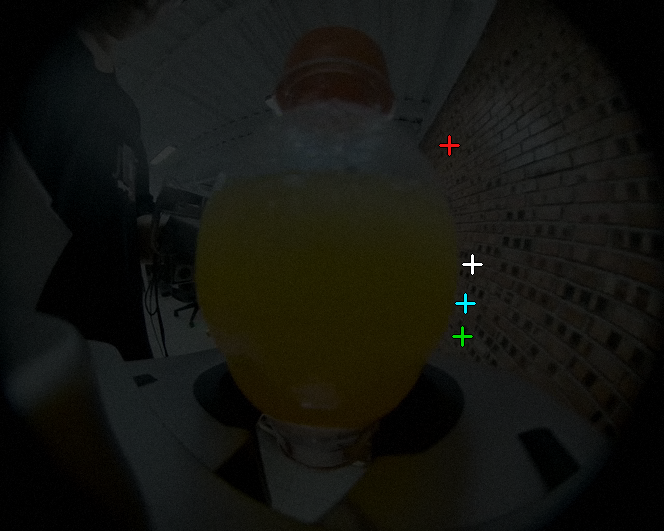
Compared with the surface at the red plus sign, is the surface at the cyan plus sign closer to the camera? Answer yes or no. yes
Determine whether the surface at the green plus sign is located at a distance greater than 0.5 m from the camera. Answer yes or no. yes
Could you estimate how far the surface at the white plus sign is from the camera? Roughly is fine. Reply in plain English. Around 0.78 m.
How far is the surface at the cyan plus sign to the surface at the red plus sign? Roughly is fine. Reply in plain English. I get 1.35 m.
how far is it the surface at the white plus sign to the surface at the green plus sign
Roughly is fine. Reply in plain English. Approximately 0.46 m.
